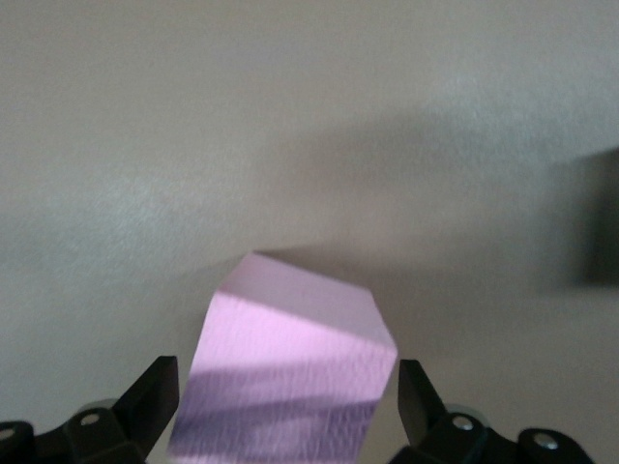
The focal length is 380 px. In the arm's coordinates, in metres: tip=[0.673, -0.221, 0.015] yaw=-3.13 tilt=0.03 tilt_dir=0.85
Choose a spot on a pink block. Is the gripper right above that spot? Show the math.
Pink block: at (291, 371)
Going straight down, the gripper lands at: (289, 377)
Gap right in the image ≈ 0.005 m
Gap up in the image ≈ 0.025 m
Image right, in the arm's axes = (cos(yaw), sin(yaw)) = (cos(-3.13), sin(-3.13)) = (-1.000, -0.012)
Image up, in the arm's axes = (-sin(yaw), cos(yaw)) = (0.012, -1.000)
Move = gap right × image right + gap up × image up = 0.005 × (-1.000, -0.012) + 0.025 × (0.012, -1.000) = (-0.005, -0.025) m
Target = tip + move = (0.673, -0.221) + (-0.005, -0.025) = (0.668, -0.246) m
Distance to move = √((-0.005)² + (-0.025)²) = 0.025 m
Lined up (within 0.02 m)? 0.025 ≥ 0.02, so no
